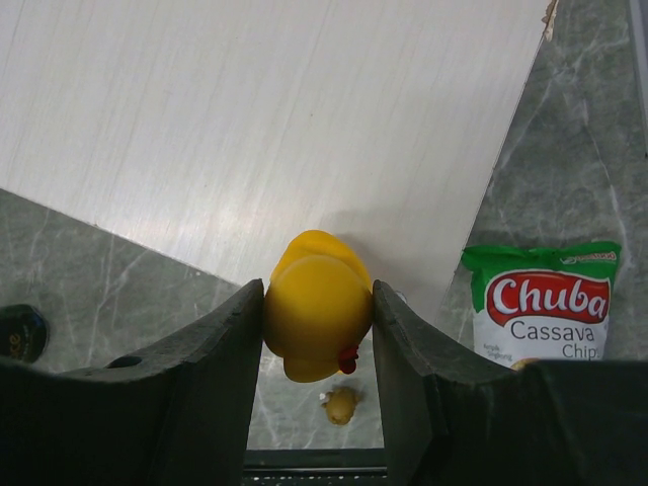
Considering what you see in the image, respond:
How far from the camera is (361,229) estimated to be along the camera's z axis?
0.600 feet

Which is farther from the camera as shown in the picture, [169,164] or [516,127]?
[516,127]

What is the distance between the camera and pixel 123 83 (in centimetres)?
20.6

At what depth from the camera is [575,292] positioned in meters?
0.416

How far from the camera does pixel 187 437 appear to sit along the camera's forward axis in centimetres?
7.3

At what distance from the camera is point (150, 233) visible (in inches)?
7.96

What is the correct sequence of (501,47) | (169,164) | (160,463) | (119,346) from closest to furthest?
(160,463) → (501,47) → (169,164) → (119,346)

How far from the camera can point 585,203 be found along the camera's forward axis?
0.484 metres

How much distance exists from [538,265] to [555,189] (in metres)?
0.117

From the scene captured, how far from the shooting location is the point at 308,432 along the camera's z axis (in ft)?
1.781

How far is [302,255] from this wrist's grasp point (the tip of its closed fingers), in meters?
0.017

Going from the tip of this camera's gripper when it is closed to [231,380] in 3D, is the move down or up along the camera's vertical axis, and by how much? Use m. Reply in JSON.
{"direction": "down", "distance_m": 0.017}

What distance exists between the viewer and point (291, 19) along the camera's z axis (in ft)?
0.623

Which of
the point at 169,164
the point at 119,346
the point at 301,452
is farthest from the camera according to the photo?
the point at 119,346

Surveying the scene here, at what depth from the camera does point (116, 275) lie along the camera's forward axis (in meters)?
0.598

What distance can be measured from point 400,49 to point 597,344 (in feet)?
1.283

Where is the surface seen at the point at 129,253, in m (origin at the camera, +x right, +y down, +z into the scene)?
(-0.304, 0.019, 0.594)

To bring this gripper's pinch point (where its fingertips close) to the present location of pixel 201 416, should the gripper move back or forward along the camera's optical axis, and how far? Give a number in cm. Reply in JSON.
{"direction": "back", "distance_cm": 6.9}

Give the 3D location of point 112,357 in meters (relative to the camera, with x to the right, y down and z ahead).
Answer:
(-0.331, 0.177, 0.598)

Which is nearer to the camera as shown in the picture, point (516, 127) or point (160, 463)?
point (160, 463)

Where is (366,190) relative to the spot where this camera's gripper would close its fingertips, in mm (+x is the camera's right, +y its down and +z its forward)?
(21, -41, 33)

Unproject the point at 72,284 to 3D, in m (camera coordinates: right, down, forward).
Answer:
(-0.402, 0.067, 0.612)

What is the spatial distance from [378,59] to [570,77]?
1.407 feet

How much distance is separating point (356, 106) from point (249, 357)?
0.122 meters

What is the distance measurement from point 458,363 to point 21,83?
265mm

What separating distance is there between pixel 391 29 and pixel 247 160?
0.090m

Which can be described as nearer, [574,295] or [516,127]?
[574,295]
